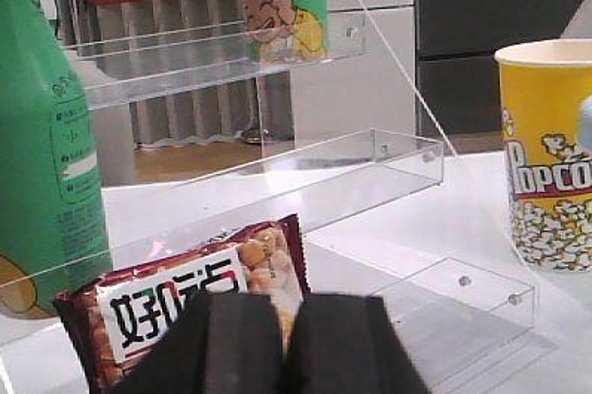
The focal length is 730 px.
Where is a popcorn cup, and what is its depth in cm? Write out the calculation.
Position in the image: (562, 189)
Edges: (576, 39), (576, 269)
Apparent size = 269 - 39 = 230 px
Real size: about 19.7 cm
Distance = focal length * real size / apparent size = 730 * 19.7 / 230 = 62.5 cm
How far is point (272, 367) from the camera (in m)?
0.097
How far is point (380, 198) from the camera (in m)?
0.518
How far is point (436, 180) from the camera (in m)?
0.550
